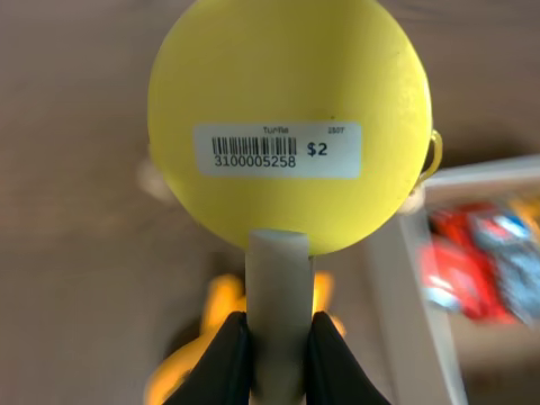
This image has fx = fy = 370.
### Need the closer of pixel (99, 124) and pixel (35, 329) to the camera. Tell me briefly.
It's pixel (35, 329).

### Determine whether pixel (457, 296) is positioned farther from the camera than pixel (434, 38).
No

### Pixel (116, 348) is how far from the camera in meters? Tell me briefly.
It's about 0.293 m away.

### I'd like the distance from the camera to pixel (36, 359). Measure in meters. Tell me briefly.
The depth is 0.288 m.

### Less than 0.14 m from the camera: is that where pixel (488, 334) is?
No

